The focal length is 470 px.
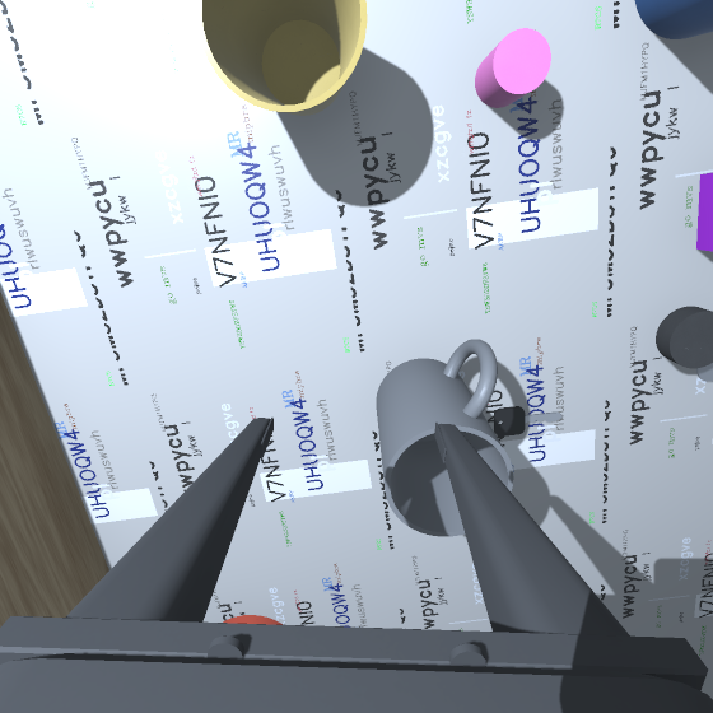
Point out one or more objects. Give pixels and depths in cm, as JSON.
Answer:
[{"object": "cap", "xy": [686, 336], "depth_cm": 34.1}, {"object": "cylinder", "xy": [513, 68], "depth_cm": 26.4}, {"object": "cup", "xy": [283, 49], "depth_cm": 29.4}, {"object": "coin", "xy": [705, 372], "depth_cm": 36.6}, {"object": "key", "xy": [518, 420], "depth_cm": 37.8}, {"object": "mug", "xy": [415, 415], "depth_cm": 27.8}]

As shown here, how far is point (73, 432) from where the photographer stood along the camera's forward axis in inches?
15.07

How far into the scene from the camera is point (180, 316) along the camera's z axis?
35.3 cm

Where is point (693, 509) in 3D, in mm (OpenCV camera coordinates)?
(292, 133, 409)

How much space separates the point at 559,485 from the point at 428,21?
1.180 feet

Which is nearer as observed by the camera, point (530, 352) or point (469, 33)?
point (469, 33)

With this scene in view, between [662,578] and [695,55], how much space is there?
42.2 cm

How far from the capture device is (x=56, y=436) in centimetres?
38.3

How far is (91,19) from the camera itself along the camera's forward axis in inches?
11.51

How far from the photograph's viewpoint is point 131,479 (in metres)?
0.397

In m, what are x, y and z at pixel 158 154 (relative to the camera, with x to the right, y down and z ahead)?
(-0.133, -0.136, 0.317)

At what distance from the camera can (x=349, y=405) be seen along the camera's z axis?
1.234 feet

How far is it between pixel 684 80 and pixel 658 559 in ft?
1.267

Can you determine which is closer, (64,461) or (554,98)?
(554,98)

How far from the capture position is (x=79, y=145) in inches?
12.41

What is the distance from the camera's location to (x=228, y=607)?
441mm

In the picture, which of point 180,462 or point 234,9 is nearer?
point 234,9

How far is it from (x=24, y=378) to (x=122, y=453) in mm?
92
